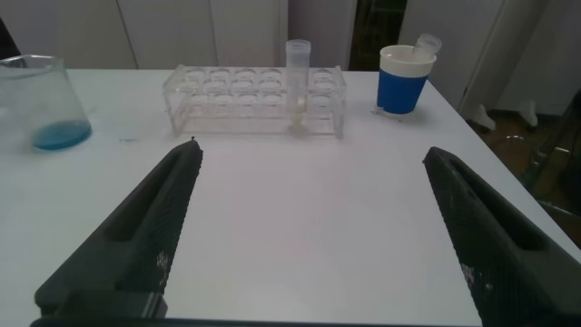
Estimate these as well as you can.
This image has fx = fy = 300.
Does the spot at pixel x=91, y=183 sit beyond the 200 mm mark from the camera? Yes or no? yes
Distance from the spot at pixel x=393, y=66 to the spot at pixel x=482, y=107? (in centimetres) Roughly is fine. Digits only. 161
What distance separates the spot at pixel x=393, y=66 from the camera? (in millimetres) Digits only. 407
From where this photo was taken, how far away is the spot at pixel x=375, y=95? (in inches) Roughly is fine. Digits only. 20
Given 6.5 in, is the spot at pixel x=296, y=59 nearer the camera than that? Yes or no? no
